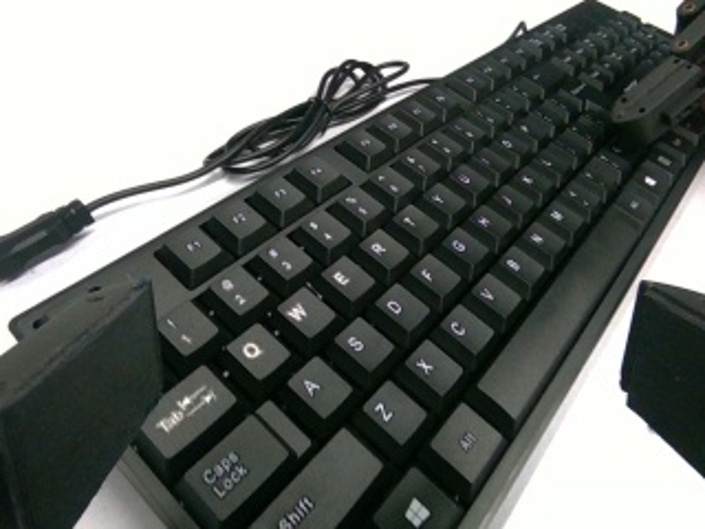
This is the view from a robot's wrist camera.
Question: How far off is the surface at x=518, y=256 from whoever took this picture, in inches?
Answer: About 6.9 inches from the camera.

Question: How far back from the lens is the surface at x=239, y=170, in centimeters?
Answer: 20.1 centimeters or so.

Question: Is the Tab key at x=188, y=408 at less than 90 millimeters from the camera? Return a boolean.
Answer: false

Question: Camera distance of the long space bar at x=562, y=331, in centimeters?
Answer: 15.9 centimeters from the camera.

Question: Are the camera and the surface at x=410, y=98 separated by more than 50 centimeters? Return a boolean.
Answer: false

